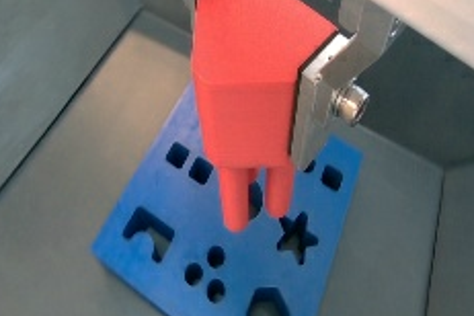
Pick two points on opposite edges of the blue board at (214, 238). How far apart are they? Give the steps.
Physical span ≈ 23.5 cm
Endpoints: (117, 204), (328, 279)
Span in pixels = sqrt((328 - 117)^2 + (279 - 204)^2) = 224 px
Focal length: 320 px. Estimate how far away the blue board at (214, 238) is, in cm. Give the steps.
Distance = focal length * physical span / span in pixels = 320 * 23.5 / 224 = 33.6 cm
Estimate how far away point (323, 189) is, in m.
0.368
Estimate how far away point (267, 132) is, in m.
0.124
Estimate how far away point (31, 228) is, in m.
0.392
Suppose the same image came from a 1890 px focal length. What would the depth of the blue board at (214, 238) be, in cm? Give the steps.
Distance = focal length * physical span / span in pixels = 1890 * 23.5 / 224 = 198.3 cm
